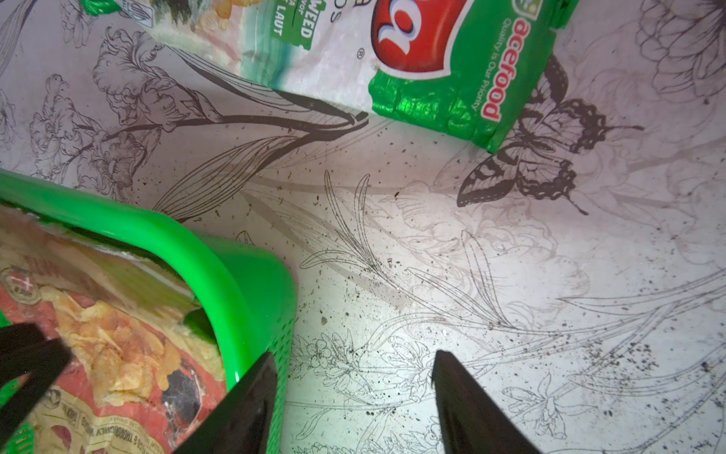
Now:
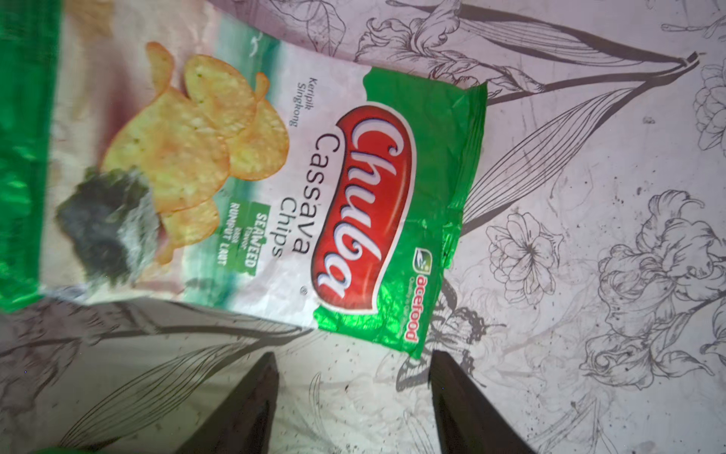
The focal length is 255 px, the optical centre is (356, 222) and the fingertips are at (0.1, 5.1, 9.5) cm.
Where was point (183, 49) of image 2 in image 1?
out of view
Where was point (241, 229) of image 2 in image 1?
out of view
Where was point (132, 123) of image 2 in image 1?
out of view
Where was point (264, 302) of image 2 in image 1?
[317, 74]
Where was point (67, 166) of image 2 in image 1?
out of view
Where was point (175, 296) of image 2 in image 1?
[232, 62]
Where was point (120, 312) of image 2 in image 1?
[191, 100]
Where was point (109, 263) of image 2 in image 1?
out of view
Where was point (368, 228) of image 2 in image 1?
out of view
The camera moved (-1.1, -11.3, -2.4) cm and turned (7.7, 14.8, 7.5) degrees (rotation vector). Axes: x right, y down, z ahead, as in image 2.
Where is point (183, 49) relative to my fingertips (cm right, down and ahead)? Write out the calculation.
In image 1: out of view, so can't triangulate
Estimated depth ≈ 15.4 cm
Right of the camera ≈ -10.5 cm
Down from the camera ≈ -9.7 cm
Offset = (right, down, depth) - fingertips = (-10.5, -9.7, 15.4) - (0.1, 5.1, 9.5) = (-10.6, -14.8, 5.9) cm
Between the fingers? no
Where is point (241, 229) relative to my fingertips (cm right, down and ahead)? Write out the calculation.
In image 1: out of view, so can't triangulate
Estimated depth ≈ 18.8 cm
Right of the camera = (x - centre x) × depth / focal length = (241 - 356) × 18.8 / 255 = -8.5 cm
Down from the camera = (y - centre y) × depth / focal length = (229 - 222) × 18.8 / 255 = 0.5 cm
Offset = (right, down, depth) - fingertips = (-8.5, 0.5, 18.8) - (0.1, 5.1, 9.5) = (-8.6, -4.6, 9.3) cm
Between the fingers? no
